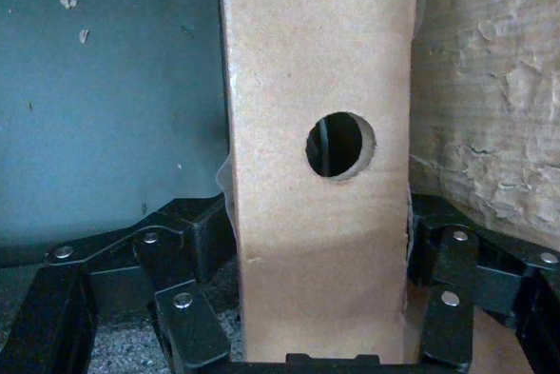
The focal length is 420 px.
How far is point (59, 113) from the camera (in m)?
0.245
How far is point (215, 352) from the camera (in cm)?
7.5
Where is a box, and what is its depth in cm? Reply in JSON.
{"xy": [315, 75], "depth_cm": 11.4}
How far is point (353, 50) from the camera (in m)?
0.115
